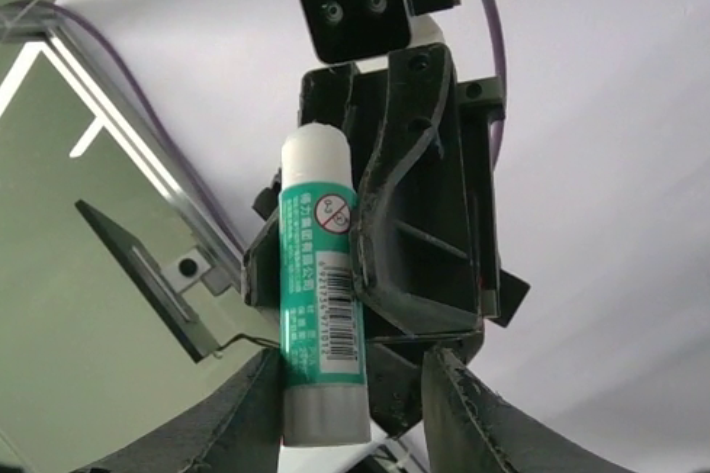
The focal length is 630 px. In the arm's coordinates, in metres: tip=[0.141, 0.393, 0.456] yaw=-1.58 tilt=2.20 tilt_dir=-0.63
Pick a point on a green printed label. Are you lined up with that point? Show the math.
Green printed label: at (320, 309)
Where the gripper would land, going straight down: (351, 361)
Error right in the image ≈ 0.003 m
Error up in the image ≈ -0.011 m, ignoring height (the point only appears above the landing spot because of the viewpoint)
Image right, in the arm's axes = (cos(yaw), sin(yaw)) = (cos(-1.58), sin(-1.58)) = (-0.009, -1.000)
Image up, in the arm's axes = (-sin(yaw), cos(yaw)) = (1.000, -0.009)
Move = error right × image right + error up × image up = 0.003 × (-0.009, -1.000) + (-0.011) × (1.000, -0.009) = (-0.011, -0.003) m
Goal = tip + move = (0.141, 0.393) + (-0.011, -0.003) = (0.130, 0.390) m
Length of the move = √((-0.011)² + (-0.003)²) = 0.011 m
Lined up (within 0.02 m)? 0.011 < 0.02, so yes
